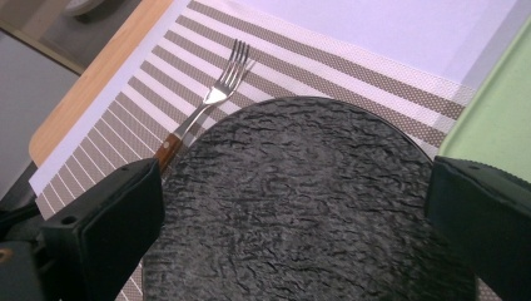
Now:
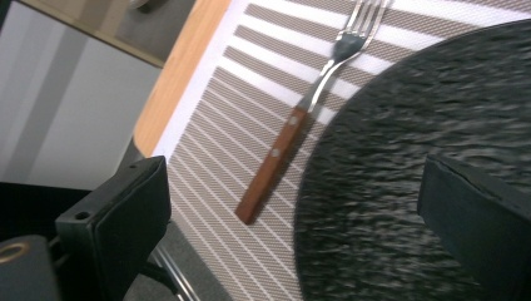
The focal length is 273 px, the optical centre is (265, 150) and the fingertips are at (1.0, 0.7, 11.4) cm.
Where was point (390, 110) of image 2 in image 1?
[229, 144]
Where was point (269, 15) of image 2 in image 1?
[170, 58]
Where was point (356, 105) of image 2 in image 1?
[207, 138]
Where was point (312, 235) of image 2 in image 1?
[162, 237]
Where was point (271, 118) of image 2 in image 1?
[153, 140]
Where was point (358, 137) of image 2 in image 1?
[206, 162]
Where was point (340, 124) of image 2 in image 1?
[195, 151]
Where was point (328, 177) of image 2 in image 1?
[181, 191]
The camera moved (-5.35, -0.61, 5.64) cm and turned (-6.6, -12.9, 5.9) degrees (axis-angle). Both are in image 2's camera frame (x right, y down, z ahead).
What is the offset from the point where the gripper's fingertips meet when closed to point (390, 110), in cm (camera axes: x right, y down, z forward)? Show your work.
In image 1: (229, 144)
Lens distortion: small
Without the rotation = (229, 144) rotated by (6.6, 12.9, -5.9) degrees = (289, 113)
Shift in x = 289 - 390 = -101 px
Pixels from centre = 289 - 265 = 24 px
Depth = (focal length · move right - pixels from centre · move ahead) / shift = (273 · (-5.35) - 24 · 5.64) / (-101) = (-1460.55 - 135.36) / (-101) = -1595.91 / (-101) = 15.8 cm
Right of the camera = (x - centre x) · depth / focal length = (390 - 265) · 15.8 / 273 = 7.2 cm
Down from the camera = (y - centre y) · depth / focal length = (110 - 150) · 15.8 / 273 = -2.3 cm
From the fingertips = (right, down, depth) - fingertips = (7.2, -2.3, 15.8) - (1.0, 0.7, 11.4) = (6.2, -3.0, 4.4) cm
Is that point where the fingertips would close? no
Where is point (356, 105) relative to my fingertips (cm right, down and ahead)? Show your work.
In image 1: (207, 138)
Lens distortion: small
Without the rotation = (207, 138) rotated by (6.6, 12.9, -5.9) degrees = (266, 110)
Shift in x = 266 - 356 = -90 px
Pixels from centre = 266 - 265 = 1 px
Depth = (focal length · move right - pixels from centre · move ahead) / shift = (273 · (-5.35) - 1 · 5.64) / (-90) = (-1460.55 - 5.64) / (-90) = -1466.19 / (-90) = 16.3 cm
Right of the camera = (x - centre x) · depth / focal length = (356 - 265) · 16.3 / 273 = 5.4 cm
Down from the camera = (y - centre y) · depth / focal length = (105 - 150) · 16.3 / 273 = -2.7 cm
From the fingertips = (right, down, depth) - fingertips = (5.4, -2.7, 16.3) - (1.0, 0.7, 11.4) = (4.4, -3.4, 4.9) cm
Is that point where the fingertips would close? no
